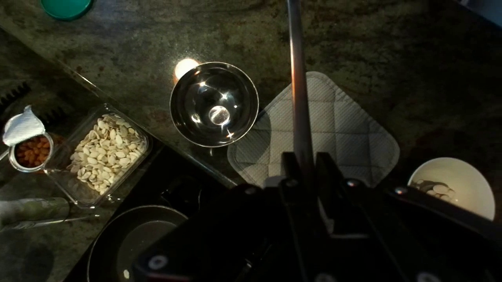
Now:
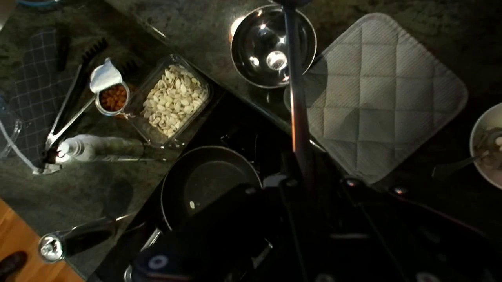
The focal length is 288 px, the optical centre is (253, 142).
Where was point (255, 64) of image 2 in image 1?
[197, 121]
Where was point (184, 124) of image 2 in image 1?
[120, 179]
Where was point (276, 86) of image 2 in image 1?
[218, 145]
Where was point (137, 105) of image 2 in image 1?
[62, 159]
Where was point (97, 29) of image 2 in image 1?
[17, 71]
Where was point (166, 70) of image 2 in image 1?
[99, 120]
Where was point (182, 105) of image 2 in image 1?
[117, 158]
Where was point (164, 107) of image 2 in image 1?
[96, 161]
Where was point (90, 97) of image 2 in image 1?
[3, 151]
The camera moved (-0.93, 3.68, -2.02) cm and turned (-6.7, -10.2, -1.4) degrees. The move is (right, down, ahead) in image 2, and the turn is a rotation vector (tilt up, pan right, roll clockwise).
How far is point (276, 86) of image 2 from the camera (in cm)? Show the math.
Match in image 1: (218, 145)
Lens distortion: small
Without the rotation = (218, 145) rotated by (6.7, 10.2, 1.4) degrees = (270, 111)
Parallax in y = 111 - 86 = 25 px
Pixels from centre = 111 - 142 = -31 px
Depth = (focal length * move down - pixels from centre * move ahead) / parallax = (288 * 3.68 - (-31) * (-2.02)) / 25 = (1059.84 - 62.62) / 25 = 997.22 / 25 = 39.9 cm
